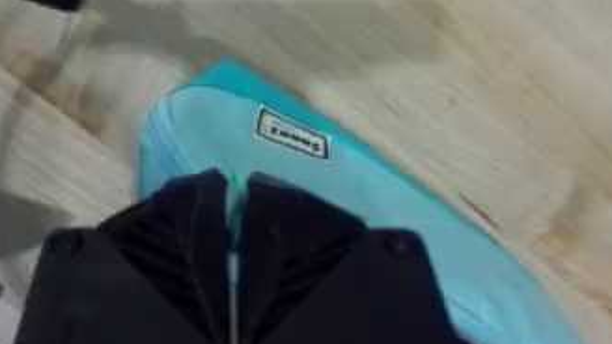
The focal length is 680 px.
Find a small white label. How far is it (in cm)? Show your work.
Location: (280, 131)
Edge pixels: (258, 120), (327, 152)
Span in the image = sqrt((327 - 258)^2 + (152 - 120)^2) = 76 px
Real span ≈ 3.2 cm
Distance from the camera = focal length * real span / span in the image = 680 * 3.2 / 76 = 28.6 cm
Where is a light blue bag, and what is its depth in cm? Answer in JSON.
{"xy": [226, 124], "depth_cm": 26.1}
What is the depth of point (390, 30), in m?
0.337
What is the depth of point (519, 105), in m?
0.345
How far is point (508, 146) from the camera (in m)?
0.347
